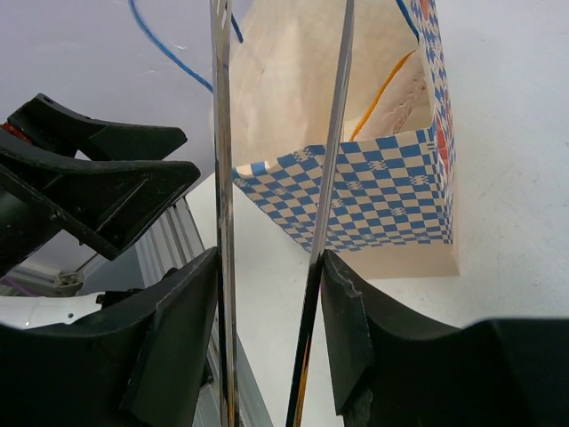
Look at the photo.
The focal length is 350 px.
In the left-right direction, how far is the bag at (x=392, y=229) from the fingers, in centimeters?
10.4 to the right

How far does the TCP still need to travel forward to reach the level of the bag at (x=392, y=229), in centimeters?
11.2

